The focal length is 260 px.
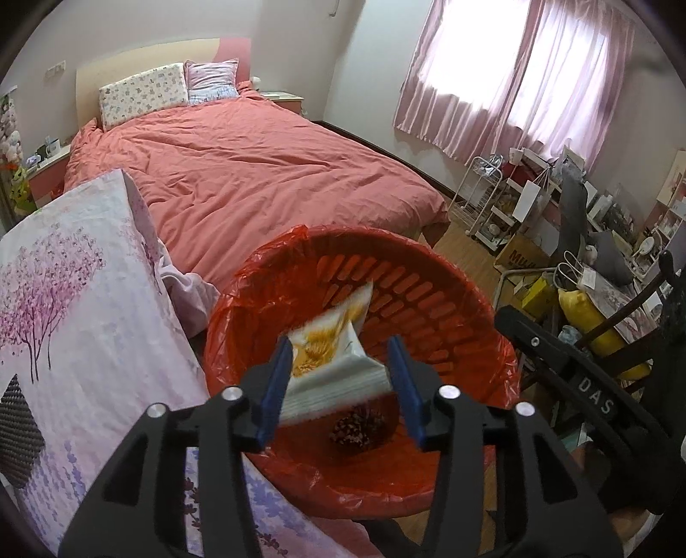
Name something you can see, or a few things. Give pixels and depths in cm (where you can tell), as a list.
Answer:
- bed (257,172): 81.8 cm
- blossom-print cover (77,309)
- red-lined basket (429,309): 30.6 cm
- flowered cloth wad (362,429)
- snack packet (330,356)

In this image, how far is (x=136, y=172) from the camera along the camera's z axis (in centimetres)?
65.6

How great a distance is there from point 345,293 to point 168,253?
0.41m

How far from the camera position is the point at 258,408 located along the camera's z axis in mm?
72

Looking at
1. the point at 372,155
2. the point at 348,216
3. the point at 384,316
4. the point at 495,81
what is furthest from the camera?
the point at 495,81

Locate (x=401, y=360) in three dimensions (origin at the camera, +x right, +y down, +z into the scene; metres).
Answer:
(0.023, 0.031, 0.098)

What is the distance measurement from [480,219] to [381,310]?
5.763ft

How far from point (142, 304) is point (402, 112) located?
8.310 ft

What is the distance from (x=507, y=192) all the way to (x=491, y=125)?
1.898ft

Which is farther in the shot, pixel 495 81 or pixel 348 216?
pixel 495 81

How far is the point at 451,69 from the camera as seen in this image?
152.0 centimetres

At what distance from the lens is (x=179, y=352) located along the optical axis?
14.8 centimetres

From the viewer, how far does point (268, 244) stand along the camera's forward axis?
23.6 centimetres

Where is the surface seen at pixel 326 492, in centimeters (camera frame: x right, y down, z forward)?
(-0.9, 12.5, 11.9)

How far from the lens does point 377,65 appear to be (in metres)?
1.94

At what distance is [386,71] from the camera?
6.333ft

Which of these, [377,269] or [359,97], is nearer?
[377,269]

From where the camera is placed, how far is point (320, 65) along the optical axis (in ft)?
6.90
